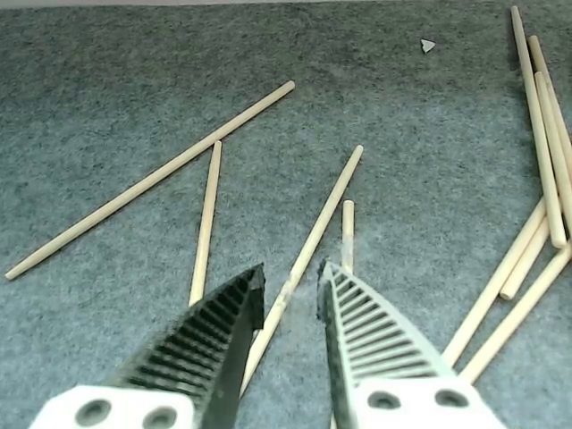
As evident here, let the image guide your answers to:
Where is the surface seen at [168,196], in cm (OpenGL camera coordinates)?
(-5.7, 0.7, -21.1)

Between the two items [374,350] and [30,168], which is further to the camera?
[30,168]

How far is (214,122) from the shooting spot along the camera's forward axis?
23.2 centimetres

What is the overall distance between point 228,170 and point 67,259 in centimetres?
8.9

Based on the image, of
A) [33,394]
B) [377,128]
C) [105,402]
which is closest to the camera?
[105,402]

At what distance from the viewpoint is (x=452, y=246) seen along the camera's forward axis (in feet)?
0.670

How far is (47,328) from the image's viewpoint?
0.586ft

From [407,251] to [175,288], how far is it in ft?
0.376

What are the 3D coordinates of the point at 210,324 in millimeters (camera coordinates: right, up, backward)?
(-17, -30, -104)

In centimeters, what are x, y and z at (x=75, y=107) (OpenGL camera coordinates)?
(-11.4, 5.7, -23.0)

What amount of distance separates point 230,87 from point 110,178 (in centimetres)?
8.9

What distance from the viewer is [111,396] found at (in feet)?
0.240

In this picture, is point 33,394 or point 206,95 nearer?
point 33,394

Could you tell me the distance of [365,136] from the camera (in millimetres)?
235

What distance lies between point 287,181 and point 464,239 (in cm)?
9.5

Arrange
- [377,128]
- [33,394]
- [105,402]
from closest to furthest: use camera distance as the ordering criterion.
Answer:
1. [105,402]
2. [33,394]
3. [377,128]

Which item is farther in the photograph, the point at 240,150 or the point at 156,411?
the point at 240,150

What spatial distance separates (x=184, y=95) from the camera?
240mm

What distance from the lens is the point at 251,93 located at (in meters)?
0.244

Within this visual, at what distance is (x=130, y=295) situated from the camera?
0.187m

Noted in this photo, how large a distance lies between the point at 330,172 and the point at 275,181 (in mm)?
31

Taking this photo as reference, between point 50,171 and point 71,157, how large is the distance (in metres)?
0.012

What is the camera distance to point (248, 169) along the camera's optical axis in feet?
0.720
